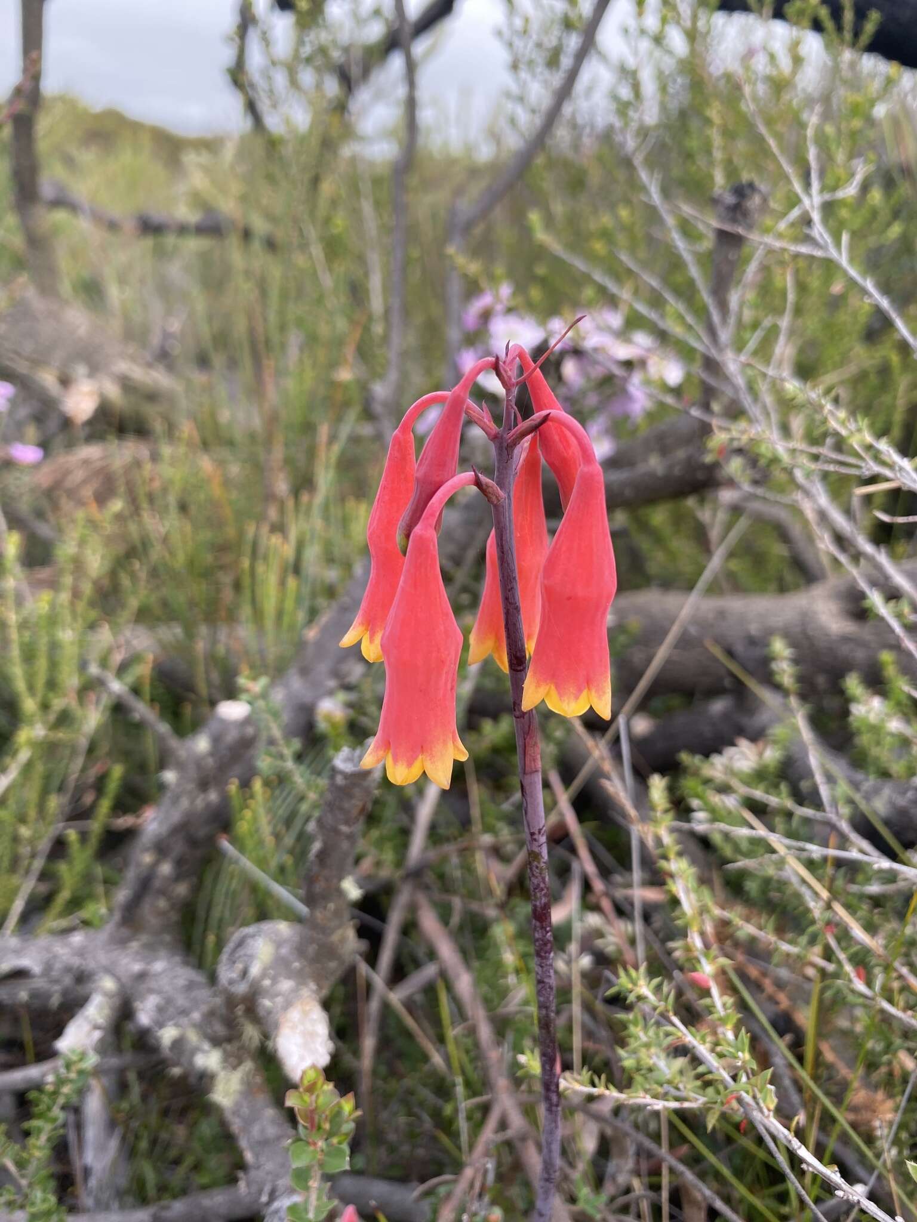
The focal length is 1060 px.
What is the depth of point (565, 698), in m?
0.175
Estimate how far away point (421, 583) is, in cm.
16.9
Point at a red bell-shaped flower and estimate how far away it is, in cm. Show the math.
Location: (421, 664)
Edge pixels: (409, 783), (450, 480)
Size in pixels = √((450 − 409)² + (783 − 480)²) = 306 px
Actual size ≈ 5.0 cm
Depth = focal length × actual size / size in pixels = 1060 × 5.0 / 306 = 17.3 cm
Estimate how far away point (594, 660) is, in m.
0.176
